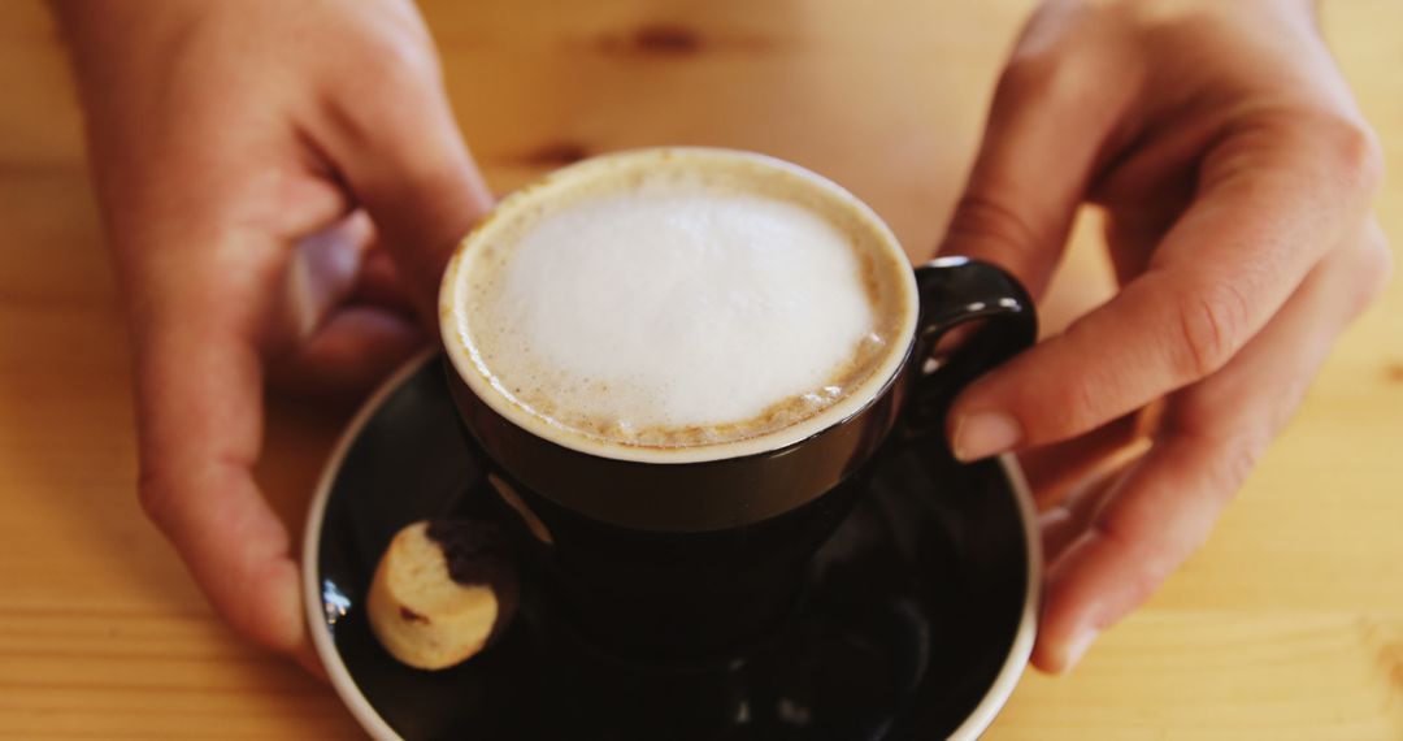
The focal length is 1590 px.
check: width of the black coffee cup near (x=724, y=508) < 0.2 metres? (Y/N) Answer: Y
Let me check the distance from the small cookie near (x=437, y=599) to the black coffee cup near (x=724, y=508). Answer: 0.066 metres
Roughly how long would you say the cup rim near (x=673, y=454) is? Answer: 0.089 metres
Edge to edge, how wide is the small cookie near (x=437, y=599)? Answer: 0.028 metres
